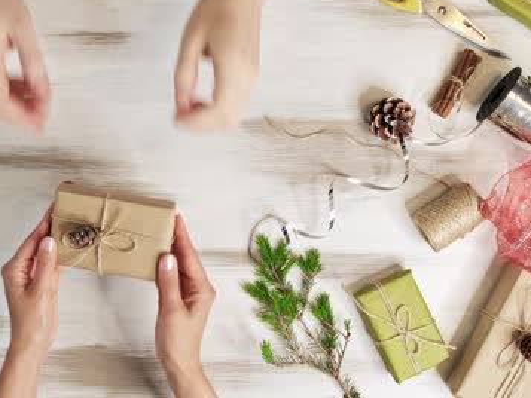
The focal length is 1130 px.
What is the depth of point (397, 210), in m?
1.206
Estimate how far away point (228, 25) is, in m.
0.986
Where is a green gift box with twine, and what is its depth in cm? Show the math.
Location: (402, 325)
Edge pixels: (380, 281), (424, 370)
Size in the image = sqrt((424 - 380)^2 + (370 - 281)^2) = 99 px
True size: about 10.4 cm
Distance = focal length * true size / size in the image = 1130 * 10.4 / 99 = 118.7 cm
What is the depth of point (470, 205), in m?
1.176
